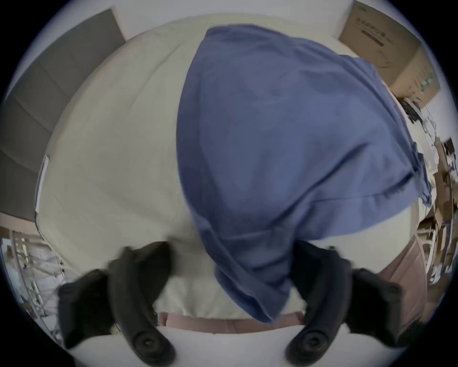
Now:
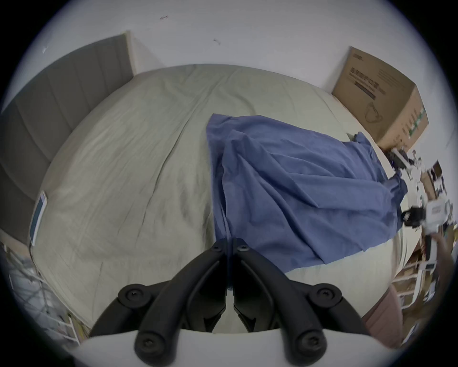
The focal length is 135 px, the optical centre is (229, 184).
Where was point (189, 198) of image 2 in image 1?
[176, 78]
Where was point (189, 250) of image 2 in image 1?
[169, 113]
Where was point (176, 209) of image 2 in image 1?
[162, 88]
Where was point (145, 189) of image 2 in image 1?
[136, 86]
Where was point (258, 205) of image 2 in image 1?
[248, 72]
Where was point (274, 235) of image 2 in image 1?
[270, 96]
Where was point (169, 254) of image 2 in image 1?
[148, 123]
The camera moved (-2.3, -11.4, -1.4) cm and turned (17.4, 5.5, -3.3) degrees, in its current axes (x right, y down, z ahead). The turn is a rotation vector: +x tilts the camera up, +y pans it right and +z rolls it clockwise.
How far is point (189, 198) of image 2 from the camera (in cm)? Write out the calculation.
In image 1: (176, 78)
Lens distortion: too large to triangulate
Depth by eye ≈ 17.3 cm
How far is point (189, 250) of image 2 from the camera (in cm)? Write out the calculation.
In image 1: (169, 113)
Lens distortion: too large to triangulate
Depth by eye ≈ 14.0 cm
